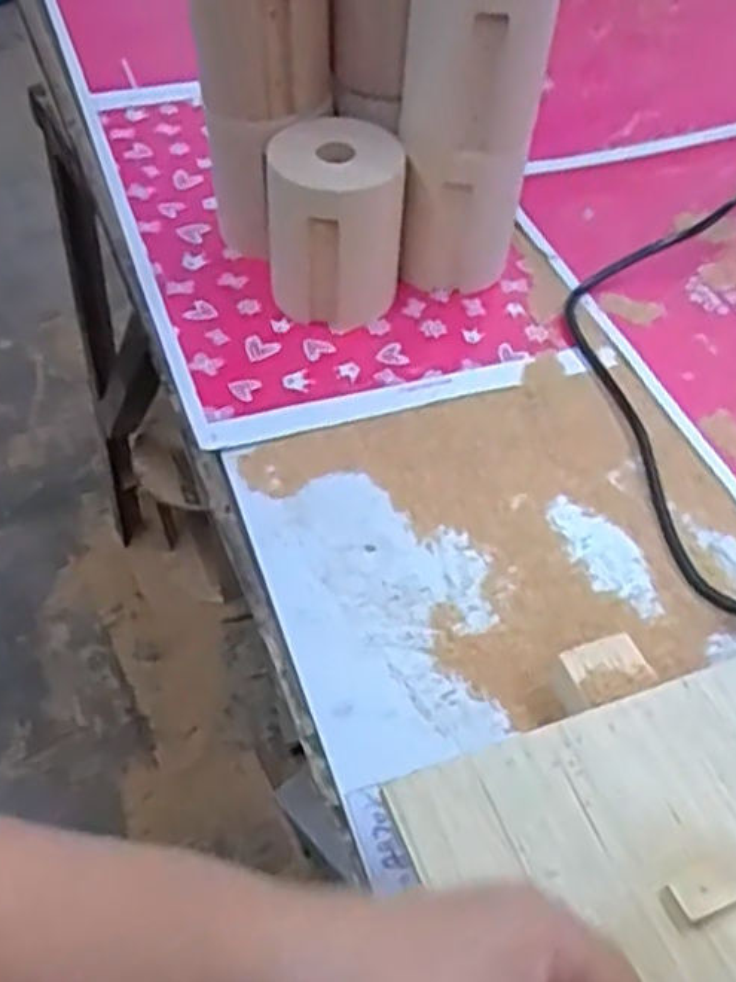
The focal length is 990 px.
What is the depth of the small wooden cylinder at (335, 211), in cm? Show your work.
Edges: (335, 116), (335, 330)
Real size ~ 13.1 cm
Apparent size = 330 - 116 = 214 px
Distance from the camera = focal length * real size / apparent size = 990 * 13.1 / 214 = 60.6 cm
